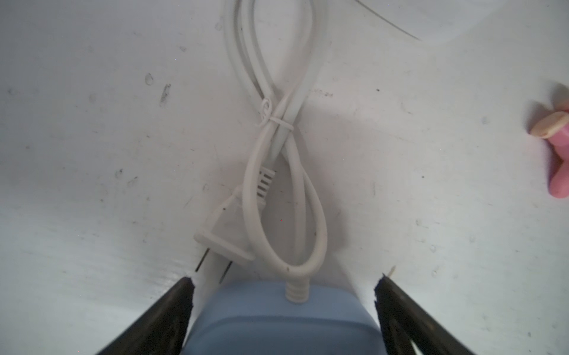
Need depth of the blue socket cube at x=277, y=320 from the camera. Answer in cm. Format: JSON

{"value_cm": 8}

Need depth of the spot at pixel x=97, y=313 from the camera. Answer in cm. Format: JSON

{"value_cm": 10}

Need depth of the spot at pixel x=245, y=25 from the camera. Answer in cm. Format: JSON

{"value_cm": 11}

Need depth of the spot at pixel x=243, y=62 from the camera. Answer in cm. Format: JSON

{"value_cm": 11}

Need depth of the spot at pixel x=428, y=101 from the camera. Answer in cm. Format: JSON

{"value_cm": 12}

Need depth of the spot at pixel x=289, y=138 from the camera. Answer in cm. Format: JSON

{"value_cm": 10}

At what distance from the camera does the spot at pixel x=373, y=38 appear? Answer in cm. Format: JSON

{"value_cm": 12}

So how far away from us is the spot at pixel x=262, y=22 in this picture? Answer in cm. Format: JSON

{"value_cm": 11}

